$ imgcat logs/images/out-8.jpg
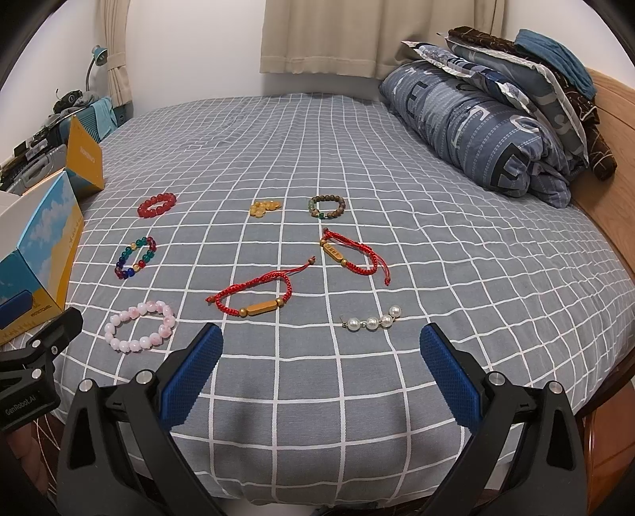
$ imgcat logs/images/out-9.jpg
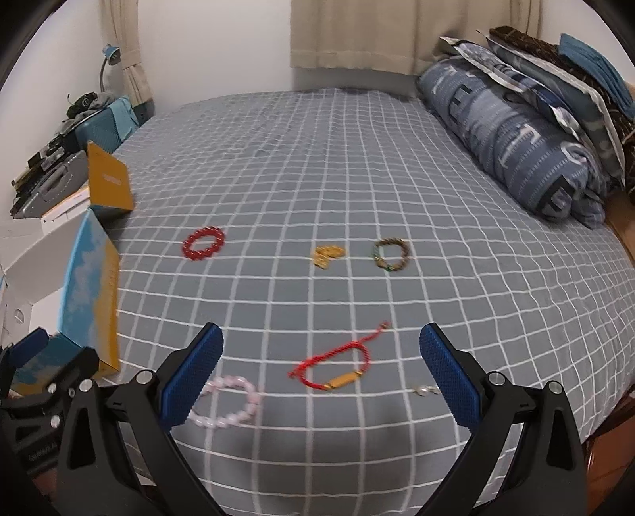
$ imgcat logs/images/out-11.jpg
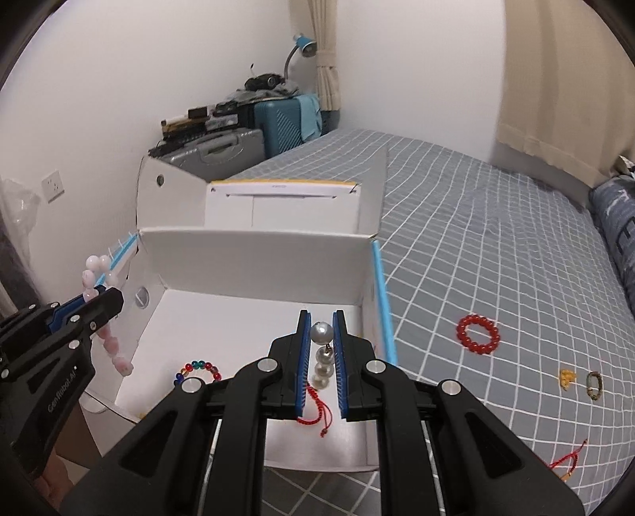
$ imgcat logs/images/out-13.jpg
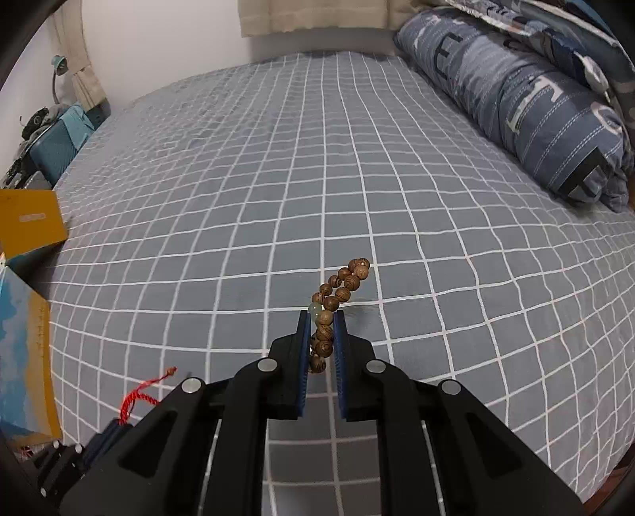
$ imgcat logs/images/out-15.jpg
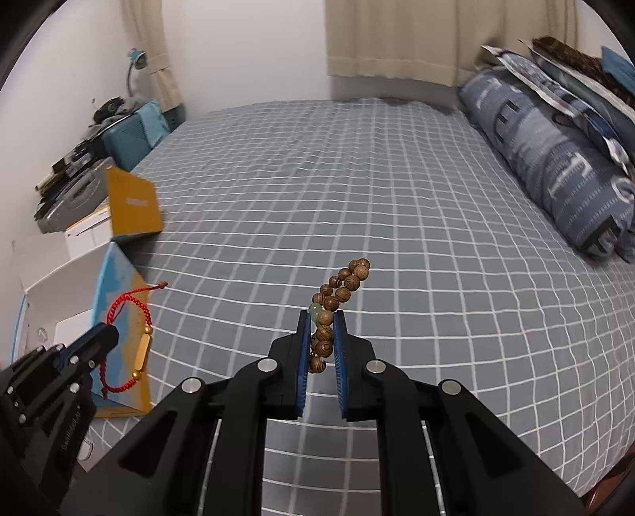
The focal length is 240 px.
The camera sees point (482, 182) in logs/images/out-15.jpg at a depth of 54.3 centimeters.
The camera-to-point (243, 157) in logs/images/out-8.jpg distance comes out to 52.5 centimeters.
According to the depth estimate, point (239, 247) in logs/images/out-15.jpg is 41.6 centimeters from the camera.
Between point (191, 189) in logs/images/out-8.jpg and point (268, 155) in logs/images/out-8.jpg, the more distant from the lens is point (268, 155) in logs/images/out-8.jpg.
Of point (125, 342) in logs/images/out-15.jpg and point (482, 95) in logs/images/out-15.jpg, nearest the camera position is point (125, 342) in logs/images/out-15.jpg.
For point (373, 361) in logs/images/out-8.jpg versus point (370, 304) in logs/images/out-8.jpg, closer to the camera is point (373, 361) in logs/images/out-8.jpg.
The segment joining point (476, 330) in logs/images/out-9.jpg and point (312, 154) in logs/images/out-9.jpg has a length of 55.0 centimeters.
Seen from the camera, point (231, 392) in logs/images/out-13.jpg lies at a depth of 6.2 centimeters.
